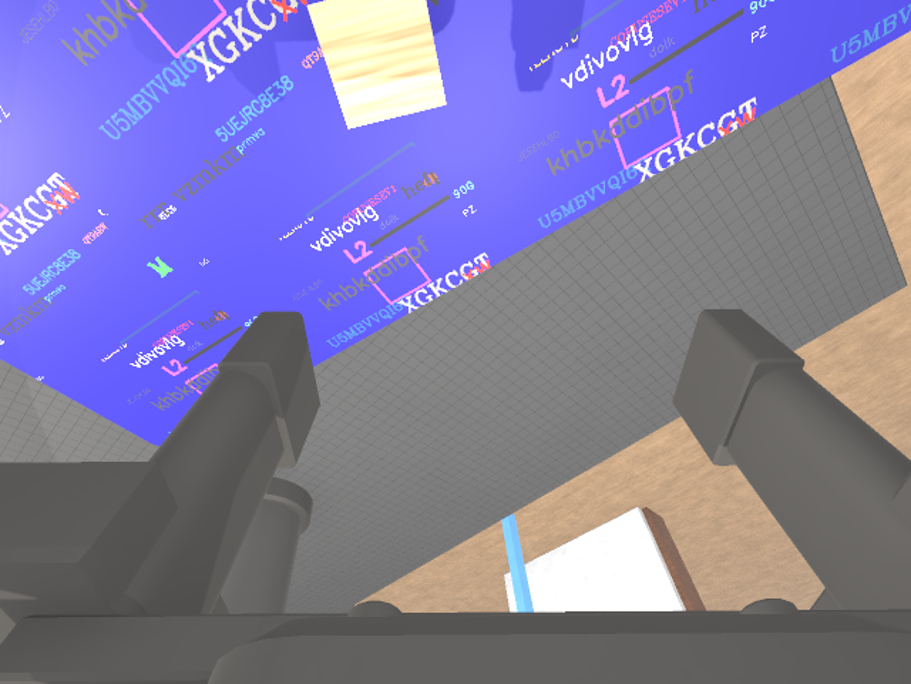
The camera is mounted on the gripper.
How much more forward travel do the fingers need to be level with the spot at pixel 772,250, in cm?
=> 21 centimetres.
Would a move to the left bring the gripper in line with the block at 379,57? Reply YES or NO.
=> YES.
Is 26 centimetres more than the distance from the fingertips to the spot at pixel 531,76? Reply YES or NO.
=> YES.
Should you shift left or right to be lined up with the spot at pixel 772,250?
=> Right.
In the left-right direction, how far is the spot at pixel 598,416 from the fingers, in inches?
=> 5 inches right.
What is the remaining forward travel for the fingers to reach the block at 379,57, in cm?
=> 13 centimetres.
